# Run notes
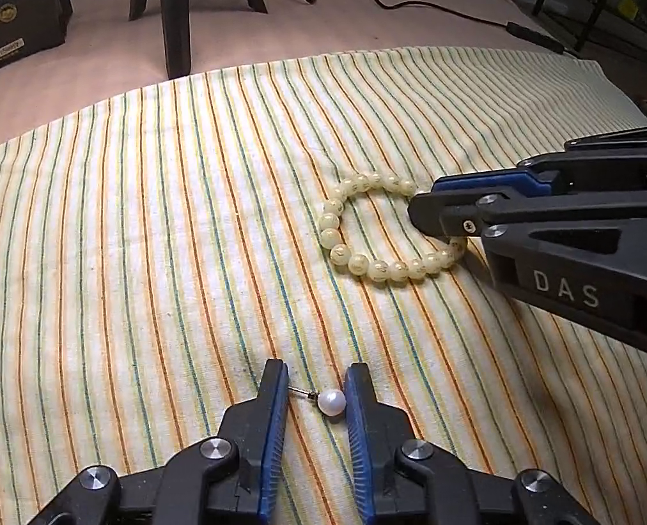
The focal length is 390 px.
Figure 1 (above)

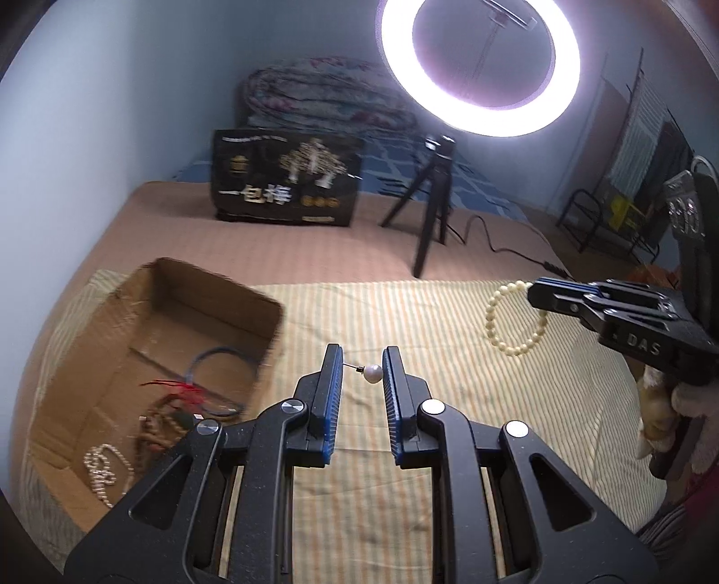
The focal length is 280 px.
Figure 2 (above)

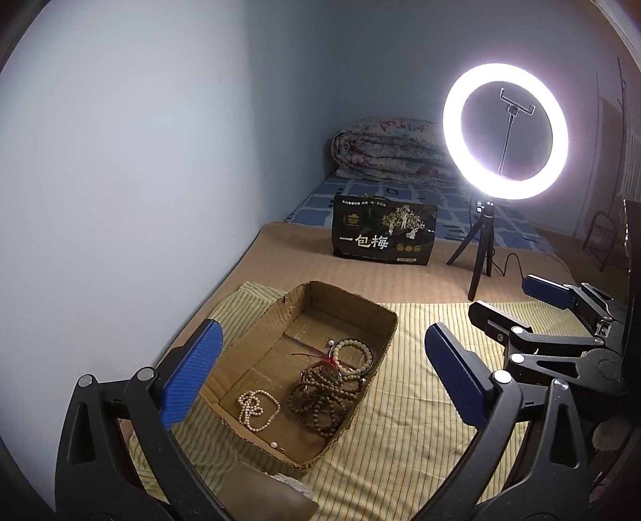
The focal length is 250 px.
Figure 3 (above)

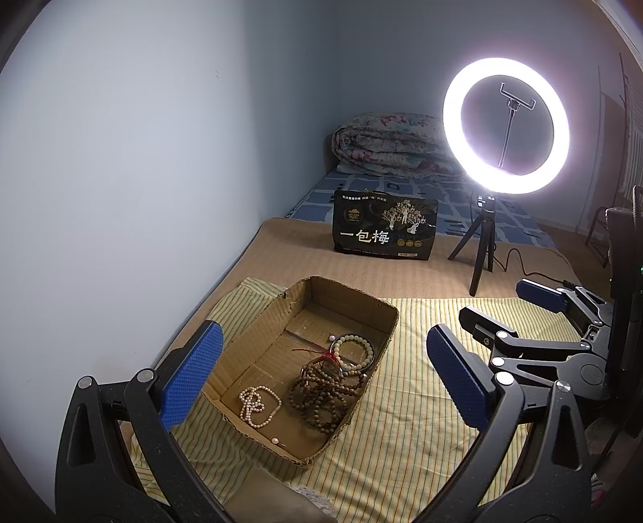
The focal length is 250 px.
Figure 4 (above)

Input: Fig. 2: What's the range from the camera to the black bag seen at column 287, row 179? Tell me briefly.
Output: Estimated at 38.5 cm.
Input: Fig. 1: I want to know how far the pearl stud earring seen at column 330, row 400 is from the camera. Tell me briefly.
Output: Looks like 11.3 cm.
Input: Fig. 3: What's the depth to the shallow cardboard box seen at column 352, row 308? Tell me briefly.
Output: Approximately 38.8 cm.
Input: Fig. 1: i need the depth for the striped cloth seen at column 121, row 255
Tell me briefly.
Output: 13.5 cm from the camera.
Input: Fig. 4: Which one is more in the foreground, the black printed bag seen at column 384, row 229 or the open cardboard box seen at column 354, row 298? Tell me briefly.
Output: The open cardboard box is in front.
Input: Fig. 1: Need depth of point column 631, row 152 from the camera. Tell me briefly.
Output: It's about 10.1 cm away.
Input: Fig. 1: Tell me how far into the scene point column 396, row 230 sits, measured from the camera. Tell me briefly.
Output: 15.6 cm.
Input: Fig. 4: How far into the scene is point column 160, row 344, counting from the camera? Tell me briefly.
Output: Roughly 34.8 cm.
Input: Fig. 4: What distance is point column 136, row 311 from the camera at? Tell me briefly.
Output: I'd estimate 30.1 cm.
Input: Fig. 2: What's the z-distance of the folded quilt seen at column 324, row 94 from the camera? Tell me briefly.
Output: About 86.1 cm.
